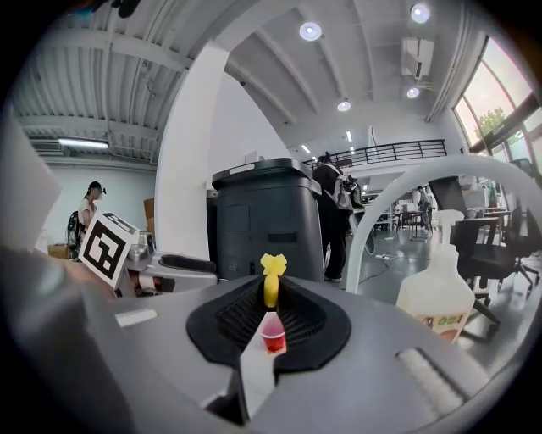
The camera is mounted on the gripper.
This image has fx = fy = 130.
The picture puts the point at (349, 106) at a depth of 356.3 centimetres.
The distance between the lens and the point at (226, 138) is 166.7 centimetres.
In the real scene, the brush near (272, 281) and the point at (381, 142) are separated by 656.3 centimetres, point to point.
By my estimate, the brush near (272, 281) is 9.9 centimetres from the camera.
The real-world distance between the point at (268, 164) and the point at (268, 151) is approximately 231.2 centimetres.
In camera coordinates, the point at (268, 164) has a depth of 47.9 centimetres.
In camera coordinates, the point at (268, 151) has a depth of 251.8 centimetres.
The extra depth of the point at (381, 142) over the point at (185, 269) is 376.3 centimetres.
